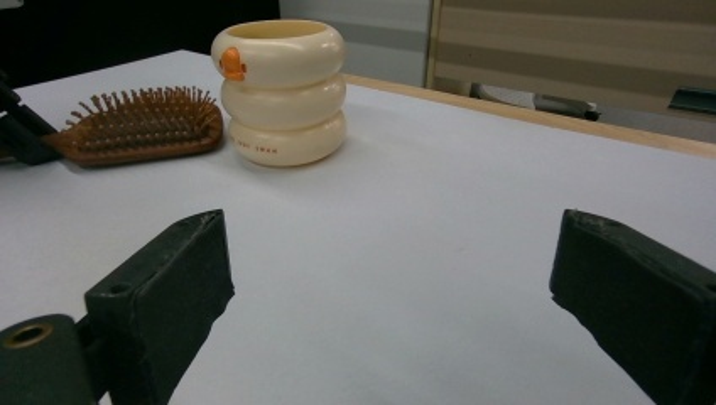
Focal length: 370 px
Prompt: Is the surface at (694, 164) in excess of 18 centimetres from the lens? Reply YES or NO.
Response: YES

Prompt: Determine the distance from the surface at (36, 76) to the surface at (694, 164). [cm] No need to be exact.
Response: roughly 154 centimetres

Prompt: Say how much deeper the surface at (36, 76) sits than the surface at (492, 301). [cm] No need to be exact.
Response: About 92 centimetres further away.

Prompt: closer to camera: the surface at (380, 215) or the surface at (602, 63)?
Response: The surface at (380, 215).

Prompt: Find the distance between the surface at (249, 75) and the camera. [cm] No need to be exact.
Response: The surface at (249, 75) sits about 26 centimetres away.

